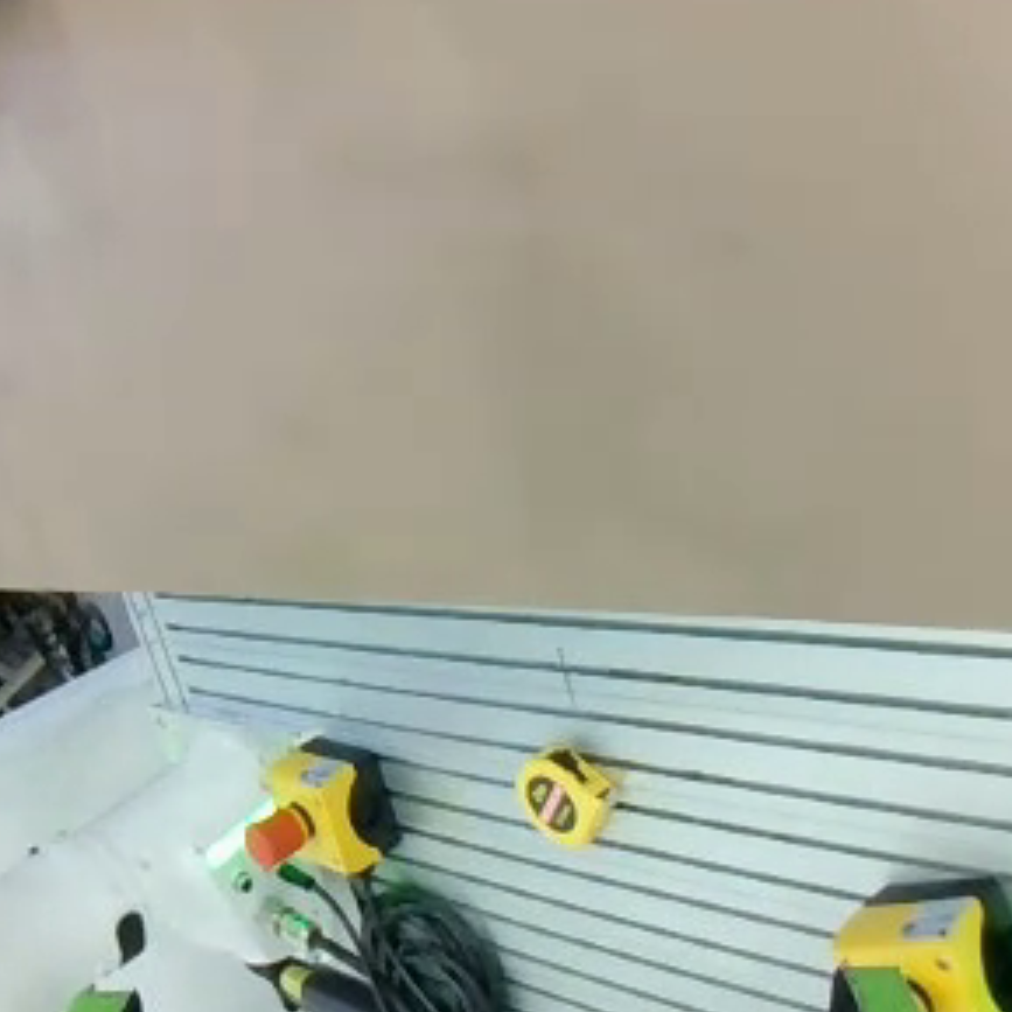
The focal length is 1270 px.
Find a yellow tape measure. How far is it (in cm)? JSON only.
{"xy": [565, 793], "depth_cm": 75.5}
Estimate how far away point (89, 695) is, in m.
2.191
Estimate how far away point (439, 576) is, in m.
0.554
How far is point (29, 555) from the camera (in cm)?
86.4
